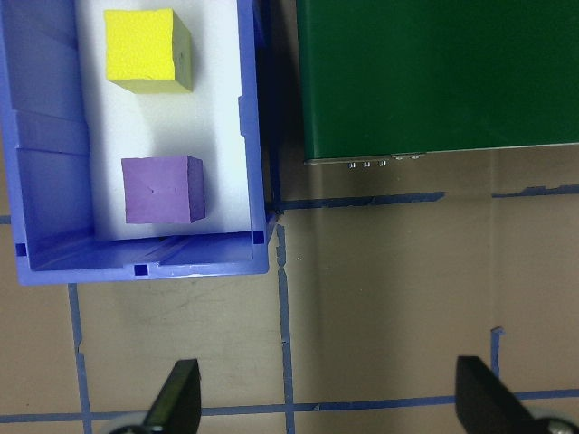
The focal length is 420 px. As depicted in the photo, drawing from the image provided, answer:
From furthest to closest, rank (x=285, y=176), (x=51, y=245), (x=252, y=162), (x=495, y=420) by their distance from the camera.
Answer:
1. (x=285, y=176)
2. (x=51, y=245)
3. (x=252, y=162)
4. (x=495, y=420)

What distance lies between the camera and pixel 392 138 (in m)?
0.383

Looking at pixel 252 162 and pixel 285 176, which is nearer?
pixel 252 162

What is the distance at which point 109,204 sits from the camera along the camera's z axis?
1.423 feet

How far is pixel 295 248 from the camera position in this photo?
0.470m

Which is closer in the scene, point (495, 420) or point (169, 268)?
point (495, 420)

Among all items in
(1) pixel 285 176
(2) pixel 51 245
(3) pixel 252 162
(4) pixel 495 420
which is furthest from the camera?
(1) pixel 285 176

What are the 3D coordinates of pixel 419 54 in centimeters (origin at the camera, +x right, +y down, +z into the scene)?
(11.3, -14.6, 37.6)

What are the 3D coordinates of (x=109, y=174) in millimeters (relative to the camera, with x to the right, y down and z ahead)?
(-190, -45, 431)

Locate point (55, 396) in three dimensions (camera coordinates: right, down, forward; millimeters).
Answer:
(-283, 214, 497)

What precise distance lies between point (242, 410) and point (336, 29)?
1.397ft

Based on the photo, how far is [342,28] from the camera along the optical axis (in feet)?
1.230

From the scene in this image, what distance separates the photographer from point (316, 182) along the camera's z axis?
18.14 inches

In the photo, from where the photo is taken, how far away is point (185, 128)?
1.399 feet

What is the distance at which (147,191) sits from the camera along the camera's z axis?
0.372 m

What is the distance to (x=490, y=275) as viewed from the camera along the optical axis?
46.7 cm

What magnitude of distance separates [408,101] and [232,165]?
182 millimetres

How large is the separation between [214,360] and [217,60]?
33.1 cm

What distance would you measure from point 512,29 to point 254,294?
0.366 m

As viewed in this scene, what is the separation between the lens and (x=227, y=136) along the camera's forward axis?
0.427 m

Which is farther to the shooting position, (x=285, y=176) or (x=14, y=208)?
(x=285, y=176)

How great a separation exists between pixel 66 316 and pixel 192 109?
28.3 centimetres

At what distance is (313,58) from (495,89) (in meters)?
0.167
